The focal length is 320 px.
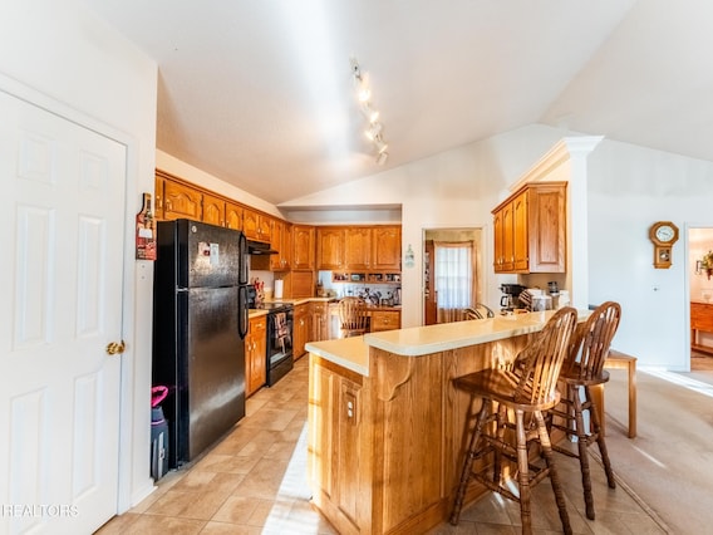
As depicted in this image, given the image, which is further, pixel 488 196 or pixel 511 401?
pixel 488 196

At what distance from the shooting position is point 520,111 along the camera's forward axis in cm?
432

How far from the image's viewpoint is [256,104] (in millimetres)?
2623

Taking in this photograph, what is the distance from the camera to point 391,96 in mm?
3015

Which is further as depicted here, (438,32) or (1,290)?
(438,32)

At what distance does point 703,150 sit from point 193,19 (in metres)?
5.98

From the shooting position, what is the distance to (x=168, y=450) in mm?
2269

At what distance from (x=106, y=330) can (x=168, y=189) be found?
155cm

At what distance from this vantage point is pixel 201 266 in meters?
2.44

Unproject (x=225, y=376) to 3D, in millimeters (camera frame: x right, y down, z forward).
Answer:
(-1060, 883, 2686)

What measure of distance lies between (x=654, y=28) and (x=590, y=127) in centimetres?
208

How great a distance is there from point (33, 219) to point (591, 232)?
580 centimetres

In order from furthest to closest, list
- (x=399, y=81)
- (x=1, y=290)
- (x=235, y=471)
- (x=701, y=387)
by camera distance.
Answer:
(x=701, y=387) > (x=399, y=81) > (x=235, y=471) > (x=1, y=290)

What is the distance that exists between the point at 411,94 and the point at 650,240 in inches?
164

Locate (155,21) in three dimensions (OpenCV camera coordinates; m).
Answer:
(-1.05, -1.29, 1.74)

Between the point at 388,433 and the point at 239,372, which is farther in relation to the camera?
the point at 239,372

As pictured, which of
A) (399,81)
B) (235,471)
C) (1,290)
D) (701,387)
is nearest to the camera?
(1,290)

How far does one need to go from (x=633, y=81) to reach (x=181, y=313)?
4.91 meters

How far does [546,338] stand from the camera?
4.84 feet

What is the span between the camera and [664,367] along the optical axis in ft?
14.6

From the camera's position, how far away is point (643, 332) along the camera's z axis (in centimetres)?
450

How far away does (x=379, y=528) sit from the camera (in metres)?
1.45

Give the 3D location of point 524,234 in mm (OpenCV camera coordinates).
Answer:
(1646, -325, 3111)
